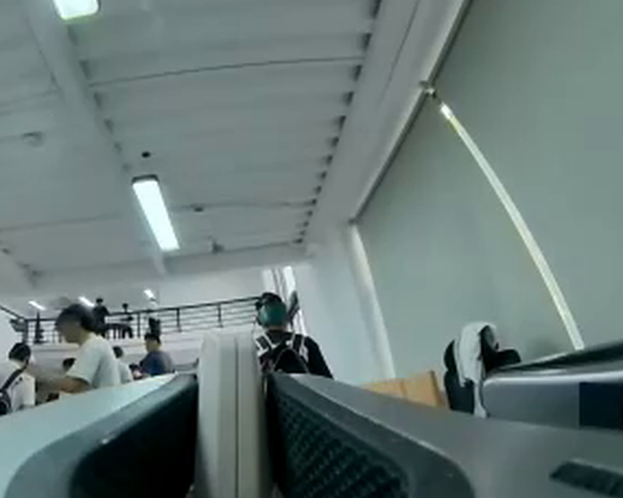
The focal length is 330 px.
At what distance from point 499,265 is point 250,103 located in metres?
2.08

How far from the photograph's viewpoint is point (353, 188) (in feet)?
11.28

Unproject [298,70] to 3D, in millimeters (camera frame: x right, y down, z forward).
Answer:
(-54, -1297, 2212)

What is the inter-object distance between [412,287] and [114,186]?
2.87m

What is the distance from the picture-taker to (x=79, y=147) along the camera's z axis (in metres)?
2.14

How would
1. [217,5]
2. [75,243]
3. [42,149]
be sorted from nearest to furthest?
1. [217,5]
2. [42,149]
3. [75,243]

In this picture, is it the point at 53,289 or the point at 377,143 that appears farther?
the point at 53,289

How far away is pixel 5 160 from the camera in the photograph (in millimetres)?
1959

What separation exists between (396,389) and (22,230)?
13.973 ft

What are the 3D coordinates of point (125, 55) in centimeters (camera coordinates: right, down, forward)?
(-114.6, -125.1, 166.0)

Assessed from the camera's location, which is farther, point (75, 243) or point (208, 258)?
point (208, 258)

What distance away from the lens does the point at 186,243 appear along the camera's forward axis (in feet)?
13.24

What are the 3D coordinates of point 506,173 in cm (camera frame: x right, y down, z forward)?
(120.1, -43.1, 192.4)

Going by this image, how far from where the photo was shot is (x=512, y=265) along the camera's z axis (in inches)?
77.51

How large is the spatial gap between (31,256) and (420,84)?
15.910 feet

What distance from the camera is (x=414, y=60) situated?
7.198 ft

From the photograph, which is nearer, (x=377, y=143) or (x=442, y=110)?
(x=442, y=110)

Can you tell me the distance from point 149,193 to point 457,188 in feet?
7.72

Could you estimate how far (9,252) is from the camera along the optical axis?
3156 millimetres

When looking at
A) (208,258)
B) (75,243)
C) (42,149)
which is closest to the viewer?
(42,149)

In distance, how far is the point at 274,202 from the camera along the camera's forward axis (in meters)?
3.69

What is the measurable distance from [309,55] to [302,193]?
1.74m

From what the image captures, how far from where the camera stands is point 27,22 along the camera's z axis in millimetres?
1176
